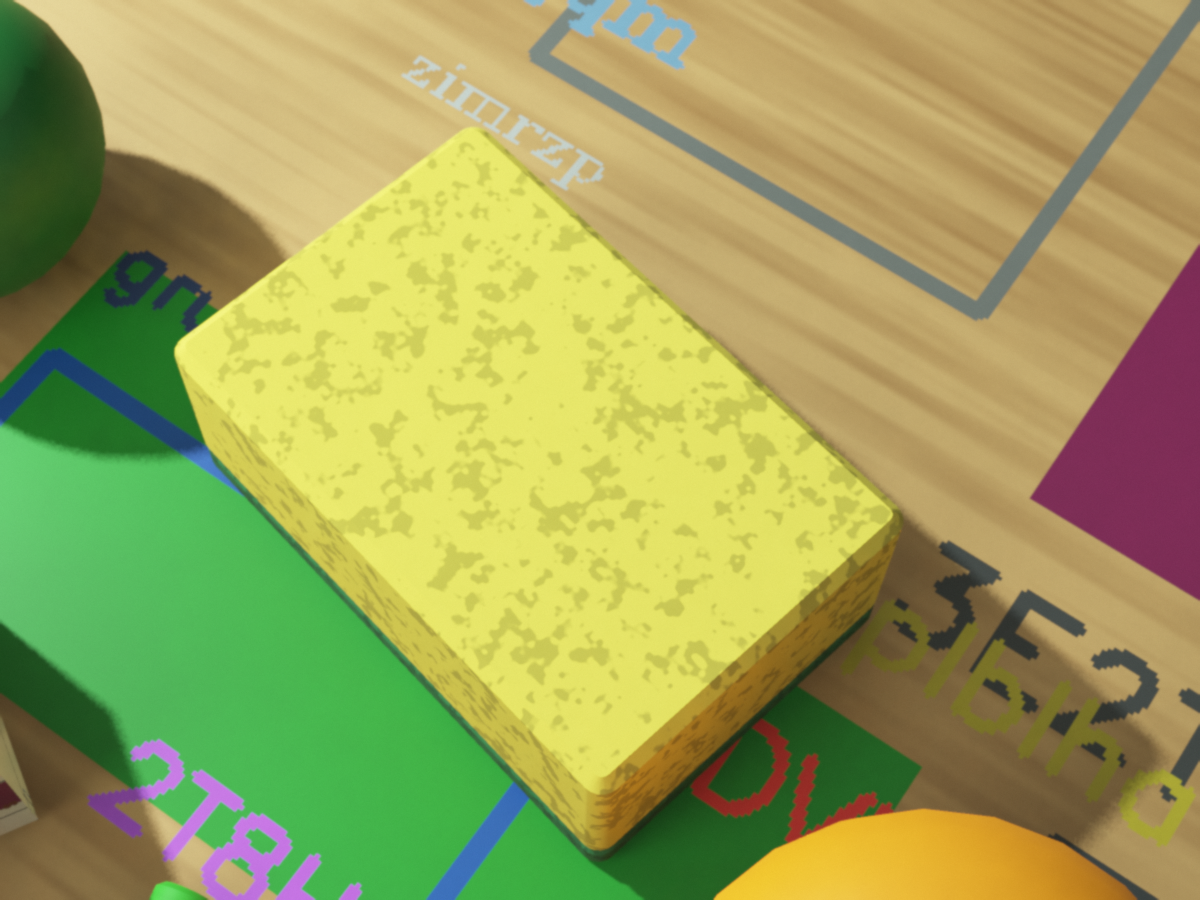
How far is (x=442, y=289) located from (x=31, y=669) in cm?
9.5

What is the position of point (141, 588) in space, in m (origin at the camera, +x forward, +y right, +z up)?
(0.347, -0.078, -0.024)

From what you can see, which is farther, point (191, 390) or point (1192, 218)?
point (1192, 218)

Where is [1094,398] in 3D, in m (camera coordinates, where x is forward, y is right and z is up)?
(0.366, 0.089, 0.009)

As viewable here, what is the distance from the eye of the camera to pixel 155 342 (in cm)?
36.9

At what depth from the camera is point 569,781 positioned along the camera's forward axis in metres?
0.30

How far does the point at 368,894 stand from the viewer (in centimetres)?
32.5

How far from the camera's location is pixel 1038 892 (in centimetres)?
25.8

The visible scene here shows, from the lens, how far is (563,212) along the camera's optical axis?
1.097 ft

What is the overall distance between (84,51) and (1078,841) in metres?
0.24

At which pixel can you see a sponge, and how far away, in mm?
(539, 485), 312 mm

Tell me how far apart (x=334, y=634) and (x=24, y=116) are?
0.328ft

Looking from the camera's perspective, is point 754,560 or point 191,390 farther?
point 191,390

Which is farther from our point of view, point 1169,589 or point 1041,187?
point 1041,187

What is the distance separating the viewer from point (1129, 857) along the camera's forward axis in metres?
0.33

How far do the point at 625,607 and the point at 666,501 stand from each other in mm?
19

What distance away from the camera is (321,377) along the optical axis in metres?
0.32

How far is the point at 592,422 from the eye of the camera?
317 millimetres
